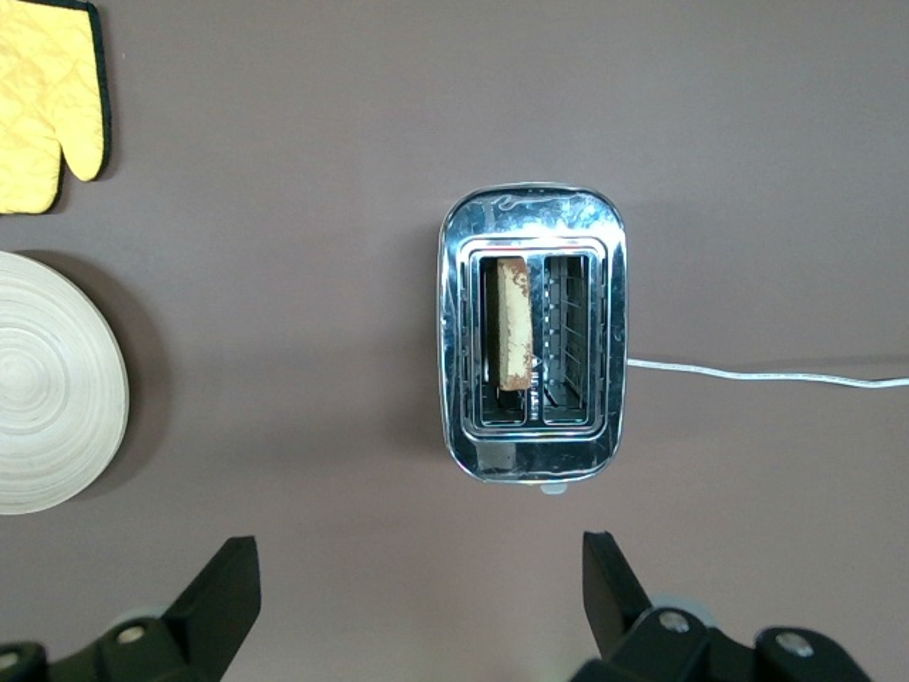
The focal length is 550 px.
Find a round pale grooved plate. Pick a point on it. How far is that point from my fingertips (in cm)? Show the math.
Where the fingertips would meet: pixel (421, 543), depth ≈ 16.4 cm
Round pale grooved plate: pixel (64, 391), depth ≈ 62.5 cm
Forward = object depth - fingertip depth = 62.5 - 16.4 = 46.1 cm
Right of the fingertips ≈ -44.1 cm
Down from the fingertips ≈ -0.4 cm
Distance = √(forward² + right² + down²) = √(46.1² + (-44.1)² + (-0.4)²) = 63.8 cm
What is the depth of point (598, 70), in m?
0.59
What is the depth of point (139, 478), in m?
0.67
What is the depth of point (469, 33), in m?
0.58
